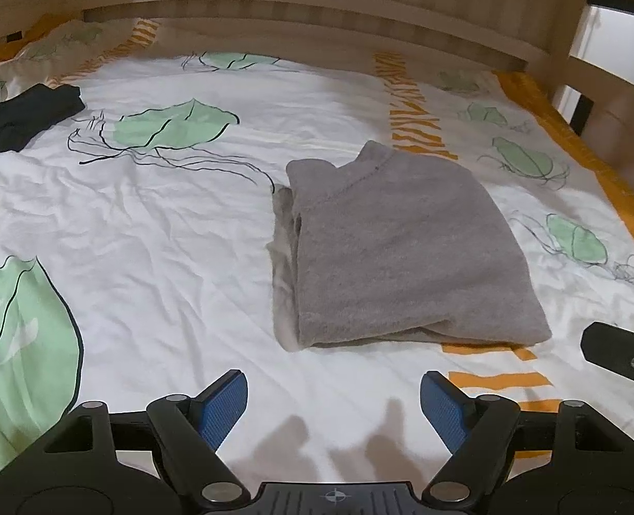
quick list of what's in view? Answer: A folded gray fabric item, a black fabric item at the left edge, a white leaf-print bed covering with orange stripes, a wooden bed frame and the black gripper with blue pads.
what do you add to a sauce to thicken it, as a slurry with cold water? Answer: Cornstarch
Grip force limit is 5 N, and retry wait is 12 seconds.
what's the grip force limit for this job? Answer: The grip force limit is 5 N.
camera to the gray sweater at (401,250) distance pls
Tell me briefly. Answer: Somewhere near 0.301 m.
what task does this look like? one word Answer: Folding
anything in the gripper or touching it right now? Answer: No, the gripper is open and empty.
